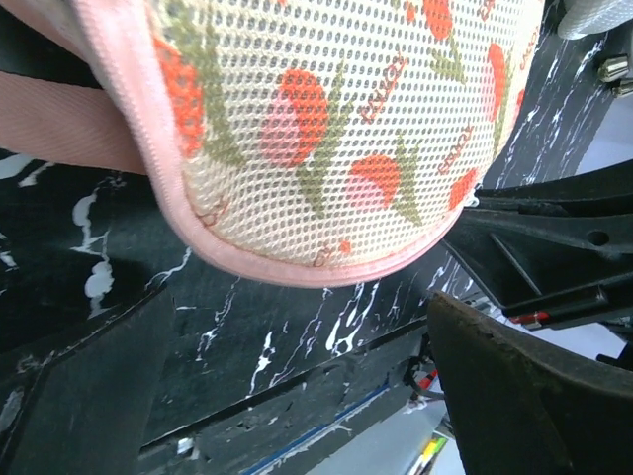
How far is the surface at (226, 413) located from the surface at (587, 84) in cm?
48.3

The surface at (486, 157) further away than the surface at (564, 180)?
nope

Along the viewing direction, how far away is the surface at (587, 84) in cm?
46.1

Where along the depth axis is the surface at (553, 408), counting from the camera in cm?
7.3

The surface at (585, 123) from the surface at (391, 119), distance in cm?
52.5

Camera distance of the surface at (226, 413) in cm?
23.2

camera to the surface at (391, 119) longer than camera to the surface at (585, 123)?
nope

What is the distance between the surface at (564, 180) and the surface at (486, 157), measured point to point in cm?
5.8

